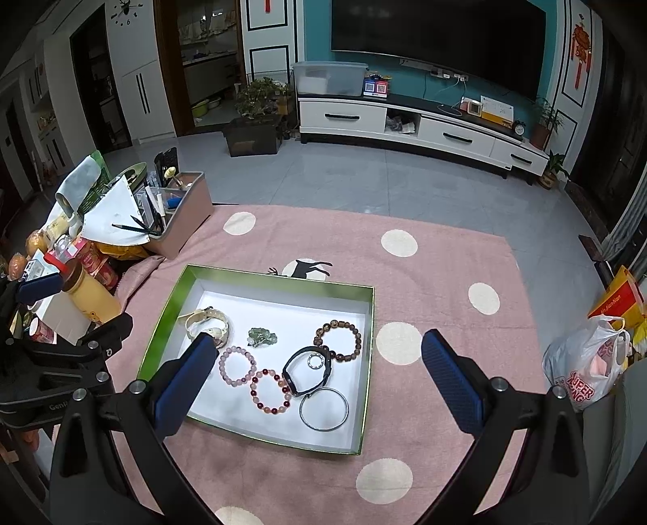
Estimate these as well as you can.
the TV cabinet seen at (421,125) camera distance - 141.4 centimetres
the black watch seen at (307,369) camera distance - 31.4 centimetres
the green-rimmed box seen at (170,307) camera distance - 30.2 centimetres
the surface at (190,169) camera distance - 157.5 centimetres
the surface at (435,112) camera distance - 131.7 centimetres
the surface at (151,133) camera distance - 204.9 centimetres
